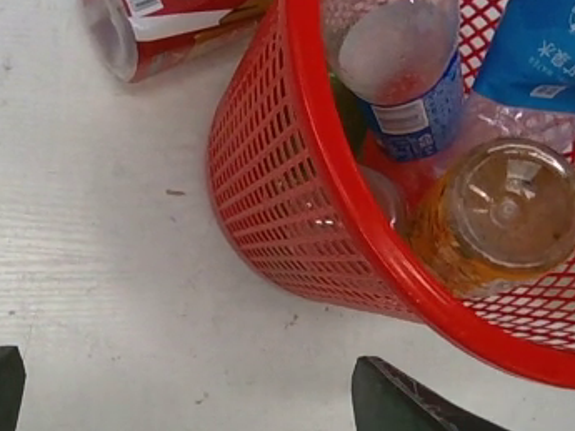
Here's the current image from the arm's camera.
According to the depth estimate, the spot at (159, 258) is 15.7 inches from the camera.
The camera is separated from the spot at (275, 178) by 11.3 inches.
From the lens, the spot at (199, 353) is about 15.8 inches away.
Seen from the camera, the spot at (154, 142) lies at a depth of 16.1 inches.
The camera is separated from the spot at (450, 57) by 12.4 inches.
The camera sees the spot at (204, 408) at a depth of 15.6 inches.
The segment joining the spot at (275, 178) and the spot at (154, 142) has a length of 5.8 inches.
